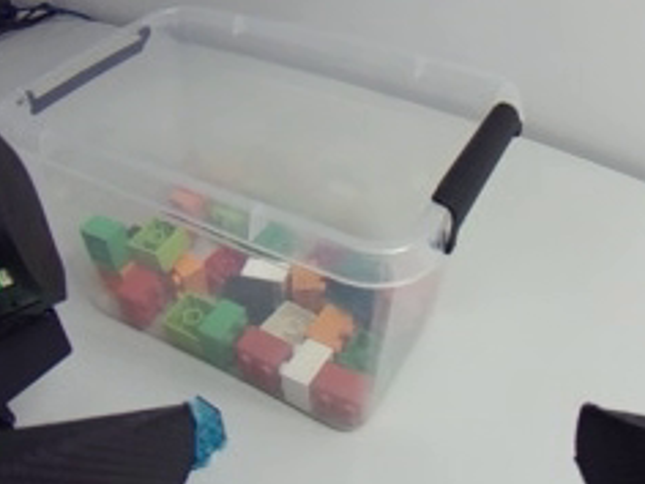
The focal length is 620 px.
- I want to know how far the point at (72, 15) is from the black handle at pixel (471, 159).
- approximately 90.9 centimetres
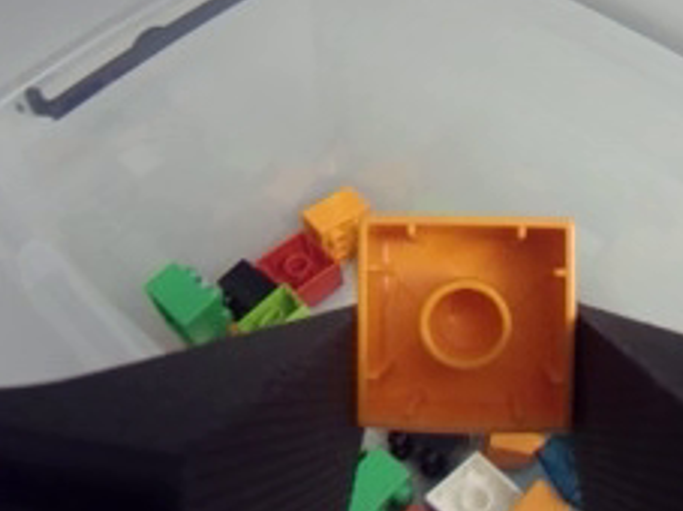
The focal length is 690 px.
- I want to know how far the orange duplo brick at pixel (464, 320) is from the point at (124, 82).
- approximately 19.6 centimetres
